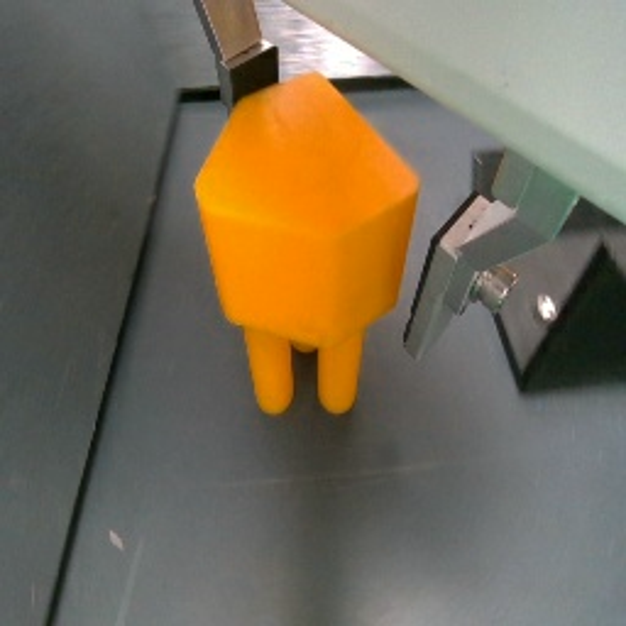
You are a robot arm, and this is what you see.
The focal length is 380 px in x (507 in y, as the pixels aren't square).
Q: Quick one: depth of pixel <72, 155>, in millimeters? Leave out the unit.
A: 215
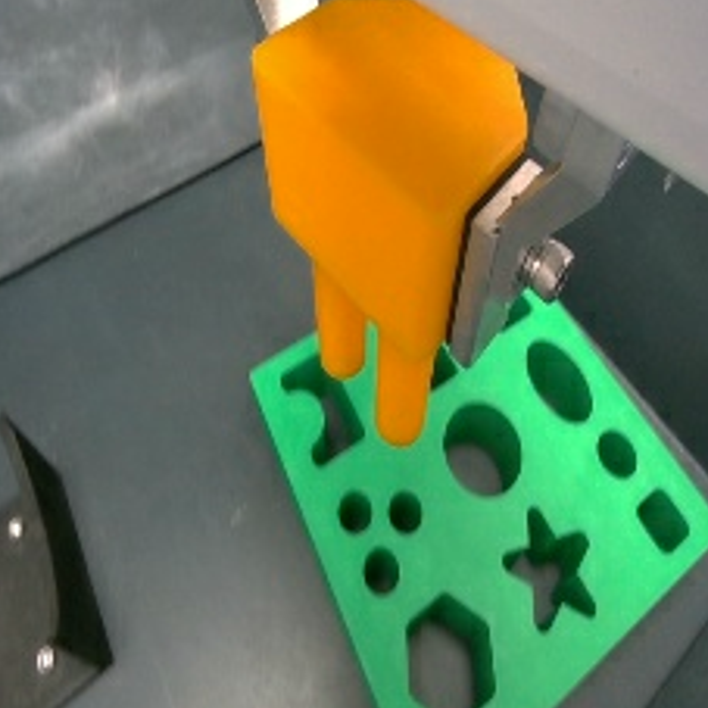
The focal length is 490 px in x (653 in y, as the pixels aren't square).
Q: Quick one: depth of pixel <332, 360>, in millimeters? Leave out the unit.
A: 197
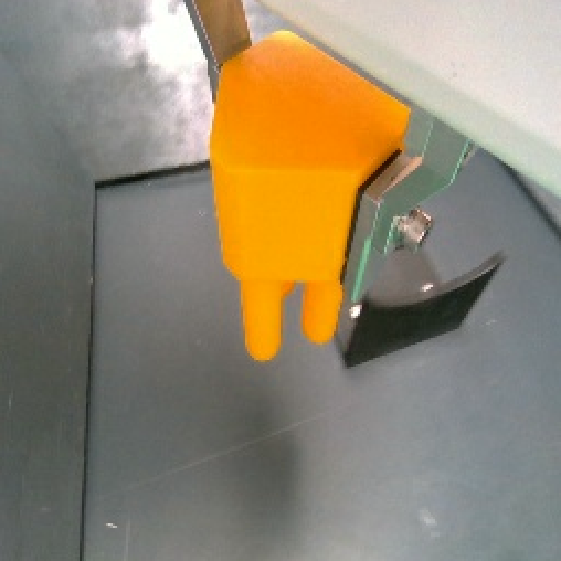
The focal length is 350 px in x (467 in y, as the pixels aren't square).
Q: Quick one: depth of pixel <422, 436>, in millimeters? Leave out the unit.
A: 274
